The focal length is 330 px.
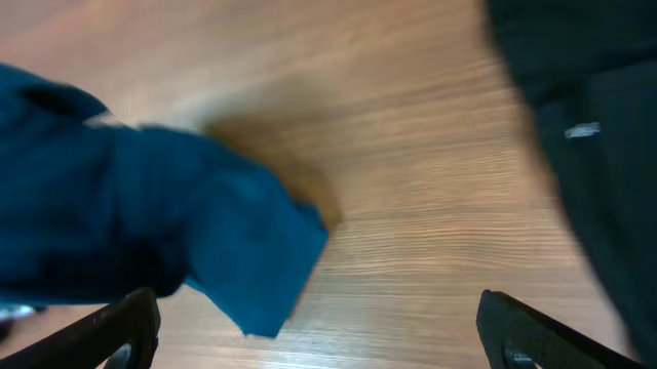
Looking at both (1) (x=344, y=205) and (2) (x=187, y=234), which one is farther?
(1) (x=344, y=205)

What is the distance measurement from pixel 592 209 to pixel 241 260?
0.28 meters

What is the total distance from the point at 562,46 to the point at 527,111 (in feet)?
0.16

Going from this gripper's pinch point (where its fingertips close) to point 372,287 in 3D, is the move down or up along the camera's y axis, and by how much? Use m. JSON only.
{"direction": "down", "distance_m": 0.064}

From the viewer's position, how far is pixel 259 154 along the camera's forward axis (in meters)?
0.35

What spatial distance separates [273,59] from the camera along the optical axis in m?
0.34

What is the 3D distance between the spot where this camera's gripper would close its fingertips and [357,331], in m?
0.25

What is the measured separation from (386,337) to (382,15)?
0.980 feet

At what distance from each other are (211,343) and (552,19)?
0.45 metres

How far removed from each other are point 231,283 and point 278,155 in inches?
5.22

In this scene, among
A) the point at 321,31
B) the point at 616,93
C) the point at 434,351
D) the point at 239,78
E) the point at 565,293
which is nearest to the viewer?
the point at 616,93

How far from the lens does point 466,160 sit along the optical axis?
0.927 ft

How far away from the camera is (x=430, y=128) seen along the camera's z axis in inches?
11.47

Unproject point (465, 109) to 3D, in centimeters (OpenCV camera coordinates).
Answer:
(11.9, -6.3, 28.1)

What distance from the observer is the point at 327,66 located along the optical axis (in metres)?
0.32

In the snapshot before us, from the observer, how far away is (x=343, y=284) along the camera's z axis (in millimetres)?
326

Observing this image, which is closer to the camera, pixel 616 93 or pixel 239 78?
pixel 616 93

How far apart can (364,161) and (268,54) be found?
5.95 inches

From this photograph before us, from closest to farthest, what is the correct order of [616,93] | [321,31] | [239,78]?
[616,93] < [321,31] < [239,78]

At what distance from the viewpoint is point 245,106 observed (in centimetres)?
35.6

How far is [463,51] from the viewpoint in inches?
11.01

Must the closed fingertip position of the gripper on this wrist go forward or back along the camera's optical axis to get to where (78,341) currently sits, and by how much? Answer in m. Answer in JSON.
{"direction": "back", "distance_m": 0.031}

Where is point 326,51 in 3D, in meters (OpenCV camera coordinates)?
(0.002, -0.128, 0.321)

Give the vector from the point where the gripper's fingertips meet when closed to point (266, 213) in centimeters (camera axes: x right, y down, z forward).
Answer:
(-5.3, -0.8, 20.4)

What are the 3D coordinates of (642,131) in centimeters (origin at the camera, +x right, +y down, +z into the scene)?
(20.5, -3.4, 21.3)

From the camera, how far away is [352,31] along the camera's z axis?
312mm

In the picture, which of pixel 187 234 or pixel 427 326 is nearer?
pixel 187 234
